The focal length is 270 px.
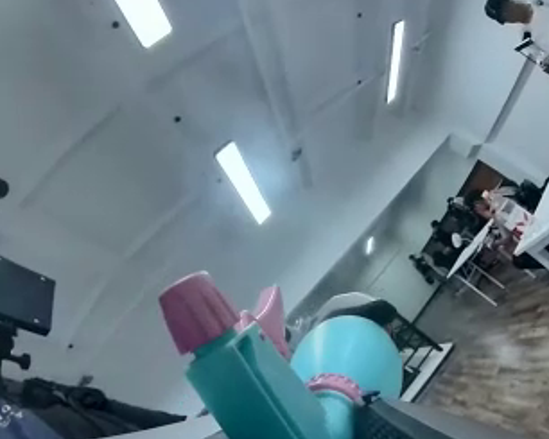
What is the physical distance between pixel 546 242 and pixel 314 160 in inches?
163.40

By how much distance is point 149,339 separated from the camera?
4778 mm

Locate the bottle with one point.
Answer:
[357, 352]

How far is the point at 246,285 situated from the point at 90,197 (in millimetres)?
2723

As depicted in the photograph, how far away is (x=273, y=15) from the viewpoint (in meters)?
2.52

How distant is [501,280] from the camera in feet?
10.93

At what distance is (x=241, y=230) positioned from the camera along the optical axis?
502.8 centimetres

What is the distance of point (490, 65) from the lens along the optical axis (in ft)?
11.41

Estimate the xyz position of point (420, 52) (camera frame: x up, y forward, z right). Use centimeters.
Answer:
(331.4, 439.3, 264.2)

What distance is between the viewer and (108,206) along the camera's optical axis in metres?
3.09

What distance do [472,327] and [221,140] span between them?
455.0cm

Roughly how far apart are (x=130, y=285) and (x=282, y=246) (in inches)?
100.77

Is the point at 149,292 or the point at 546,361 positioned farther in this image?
the point at 149,292

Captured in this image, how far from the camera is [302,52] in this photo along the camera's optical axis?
3335 mm

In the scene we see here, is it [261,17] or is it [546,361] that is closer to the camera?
[546,361]

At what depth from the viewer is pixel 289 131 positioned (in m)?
3.97

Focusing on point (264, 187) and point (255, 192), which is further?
point (264, 187)

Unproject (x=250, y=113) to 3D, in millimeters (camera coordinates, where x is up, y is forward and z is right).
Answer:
(1414, 3611, -344)
